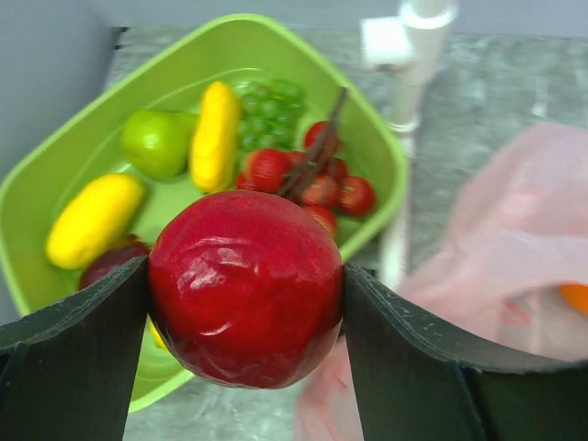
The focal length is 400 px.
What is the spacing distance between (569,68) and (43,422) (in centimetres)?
53.1

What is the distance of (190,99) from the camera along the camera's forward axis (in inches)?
17.67

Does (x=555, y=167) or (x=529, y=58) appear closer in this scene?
(x=555, y=167)

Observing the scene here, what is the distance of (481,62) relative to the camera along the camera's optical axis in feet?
1.46

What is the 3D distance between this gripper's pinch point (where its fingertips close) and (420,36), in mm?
207

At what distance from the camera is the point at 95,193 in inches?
15.43

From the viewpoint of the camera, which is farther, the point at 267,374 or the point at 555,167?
the point at 555,167

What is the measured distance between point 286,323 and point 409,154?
32.1 centimetres

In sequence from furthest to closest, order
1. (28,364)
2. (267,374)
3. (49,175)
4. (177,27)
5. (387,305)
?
(177,27) → (49,175) → (267,374) → (387,305) → (28,364)

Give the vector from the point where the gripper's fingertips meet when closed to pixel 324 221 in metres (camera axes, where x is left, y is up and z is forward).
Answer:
(-0.042, 0.017, 0.190)

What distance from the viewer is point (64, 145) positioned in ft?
1.29

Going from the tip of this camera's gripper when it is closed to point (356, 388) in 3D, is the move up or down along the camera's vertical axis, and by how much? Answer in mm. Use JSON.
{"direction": "down", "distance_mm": 35}

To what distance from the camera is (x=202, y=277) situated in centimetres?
11.6

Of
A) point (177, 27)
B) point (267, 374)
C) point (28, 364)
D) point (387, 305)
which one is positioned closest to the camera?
point (28, 364)

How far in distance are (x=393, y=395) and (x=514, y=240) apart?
0.17m

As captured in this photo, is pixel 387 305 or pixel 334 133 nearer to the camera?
pixel 387 305

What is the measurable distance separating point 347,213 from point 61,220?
0.29m

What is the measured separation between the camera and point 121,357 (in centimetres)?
10.9

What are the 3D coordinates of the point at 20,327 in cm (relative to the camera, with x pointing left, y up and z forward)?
(5.8, -2.3, 7.9)

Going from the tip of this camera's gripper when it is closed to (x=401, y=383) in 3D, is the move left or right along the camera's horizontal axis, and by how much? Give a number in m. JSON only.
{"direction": "right", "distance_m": 0.040}

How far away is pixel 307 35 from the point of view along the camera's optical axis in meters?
0.48

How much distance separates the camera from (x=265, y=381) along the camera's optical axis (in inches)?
4.96

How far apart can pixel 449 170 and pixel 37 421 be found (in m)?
0.41

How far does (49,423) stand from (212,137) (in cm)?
35.2

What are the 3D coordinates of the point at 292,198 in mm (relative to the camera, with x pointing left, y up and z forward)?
(2, 19, 350)

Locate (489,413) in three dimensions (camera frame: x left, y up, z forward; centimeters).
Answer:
(-2.7, -2.7, 5.7)

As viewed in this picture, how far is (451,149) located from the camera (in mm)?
421
